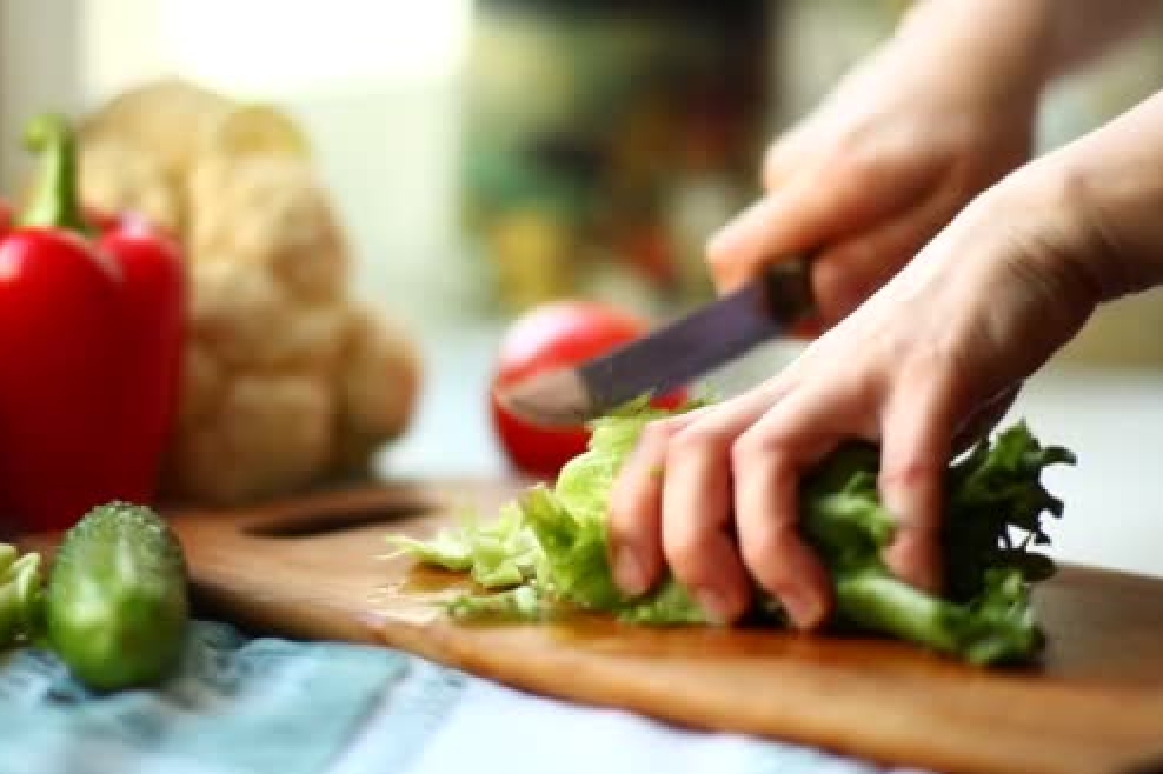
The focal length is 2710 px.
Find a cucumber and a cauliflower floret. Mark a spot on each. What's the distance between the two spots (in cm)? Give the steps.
Cucumber: pixel (118, 598), depth: about 68.6 cm
Cauliflower floret: pixel (250, 297), depth: about 100.0 cm
Offset in the image plane: about 8.9 cm
Depth offset = 100.0 - 68.6 = 31.4 cm
Straight-line distance = sqrt(offset in the image plane^2 + depth offset^2) = sqrt(8.9^2 + 31.4^2) = 32.6 cm
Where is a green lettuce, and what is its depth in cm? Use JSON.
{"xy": [834, 525], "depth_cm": 70.0}
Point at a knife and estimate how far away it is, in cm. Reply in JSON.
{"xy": [667, 351], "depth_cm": 86.5}
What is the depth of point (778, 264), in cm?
89.3
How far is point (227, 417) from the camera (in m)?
0.993
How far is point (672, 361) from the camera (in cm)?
86.5
